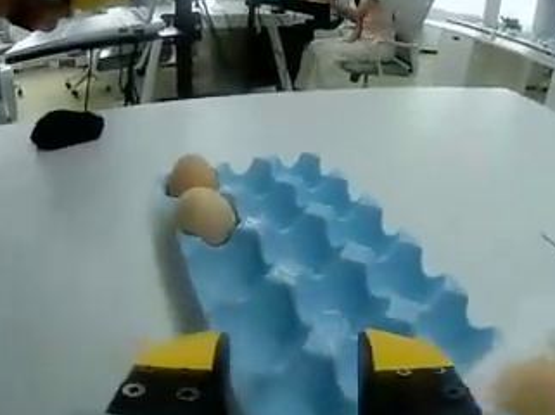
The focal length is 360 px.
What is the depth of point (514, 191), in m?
0.374
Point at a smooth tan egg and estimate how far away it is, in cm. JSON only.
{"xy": [206, 213], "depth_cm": 22.0}
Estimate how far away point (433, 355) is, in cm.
8.7
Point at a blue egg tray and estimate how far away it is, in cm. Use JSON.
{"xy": [310, 272], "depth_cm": 20.9}
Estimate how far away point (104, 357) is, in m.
0.164
